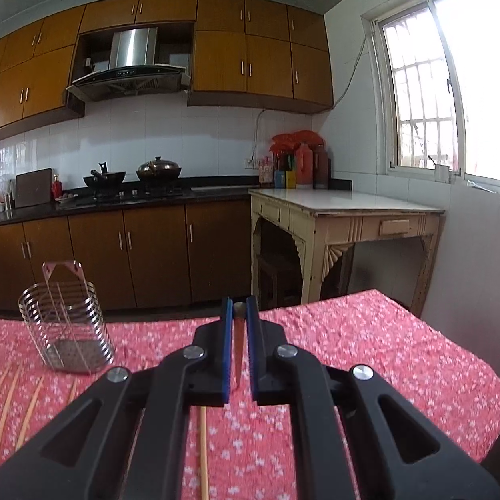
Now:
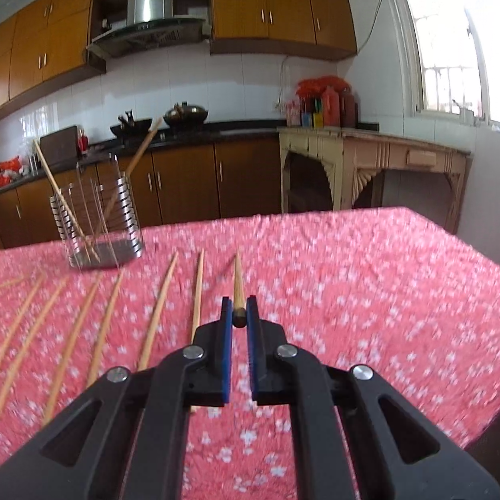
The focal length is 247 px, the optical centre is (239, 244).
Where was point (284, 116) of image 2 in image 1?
[257, 172]
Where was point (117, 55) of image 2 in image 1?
[97, 99]
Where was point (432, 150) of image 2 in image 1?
[406, 216]
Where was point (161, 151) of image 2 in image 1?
[132, 209]
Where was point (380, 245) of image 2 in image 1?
[346, 350]
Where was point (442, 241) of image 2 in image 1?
[410, 332]
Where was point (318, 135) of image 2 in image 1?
[290, 209]
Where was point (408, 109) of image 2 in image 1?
[382, 166]
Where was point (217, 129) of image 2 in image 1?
[189, 185]
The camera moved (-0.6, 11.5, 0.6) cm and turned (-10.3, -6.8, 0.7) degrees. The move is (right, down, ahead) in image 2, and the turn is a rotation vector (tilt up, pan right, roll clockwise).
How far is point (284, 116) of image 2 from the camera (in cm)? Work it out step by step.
Match in image 1: (257, 172)
Lens distortion: too large to triangulate
Depth by eye ≈ 183.4 cm
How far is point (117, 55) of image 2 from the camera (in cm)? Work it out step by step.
Match in image 1: (97, 99)
Lens distortion: too large to triangulate
Depth by eye ≈ 133.6 cm
